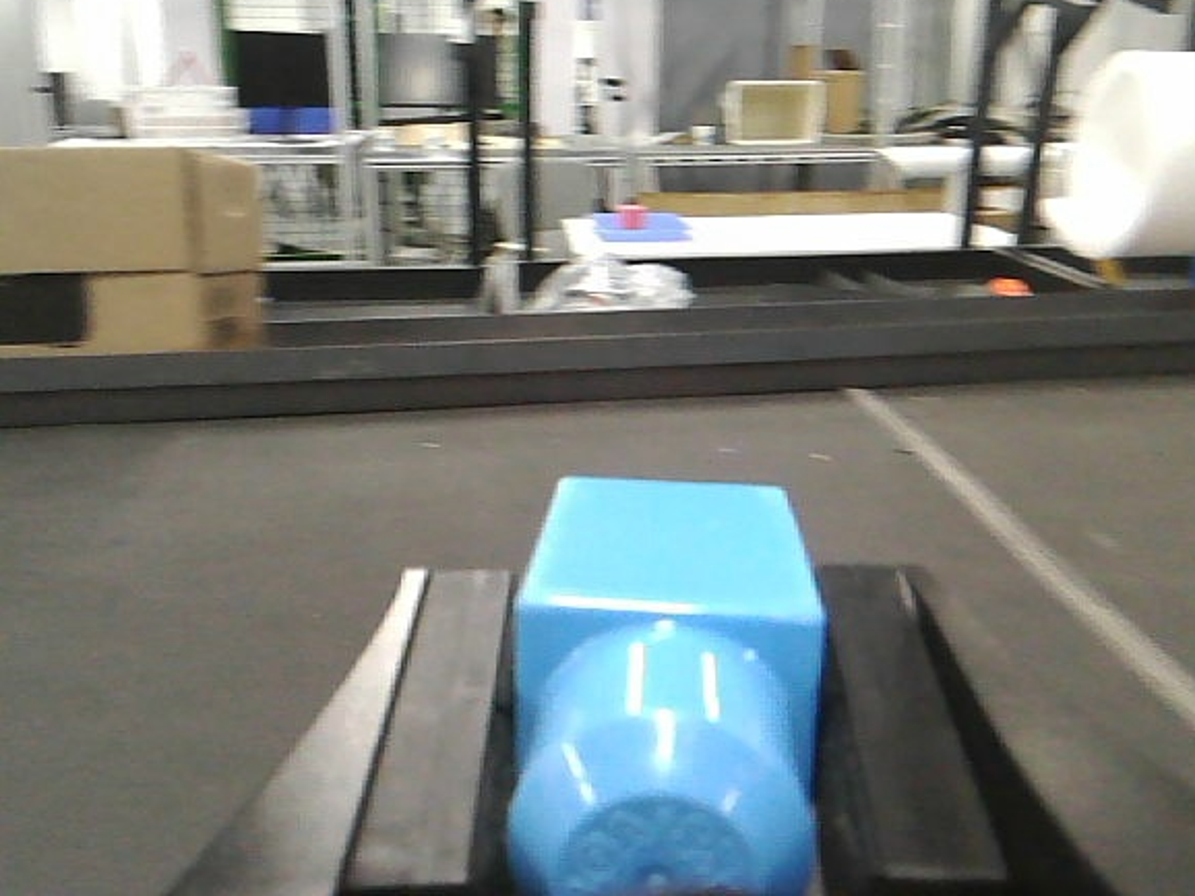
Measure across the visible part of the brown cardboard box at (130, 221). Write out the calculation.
True size ~ 12.2 cm
Edges: (130, 147), (130, 270)
Size in pixels = 270 - 147 = 123 px
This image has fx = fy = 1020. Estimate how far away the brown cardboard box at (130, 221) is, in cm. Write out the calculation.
Distance from the camera = focal length * true size / size in pixels = 1020 * 12.2 / 123 = 101.2 cm
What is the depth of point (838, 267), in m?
2.060
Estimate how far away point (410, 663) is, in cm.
9.8
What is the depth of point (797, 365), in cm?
114.6
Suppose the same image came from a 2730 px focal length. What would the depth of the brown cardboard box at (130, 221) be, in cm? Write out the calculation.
Distance from the camera = focal length * true size / size in pixels = 2730 * 12.2 / 123 = 270.8 cm
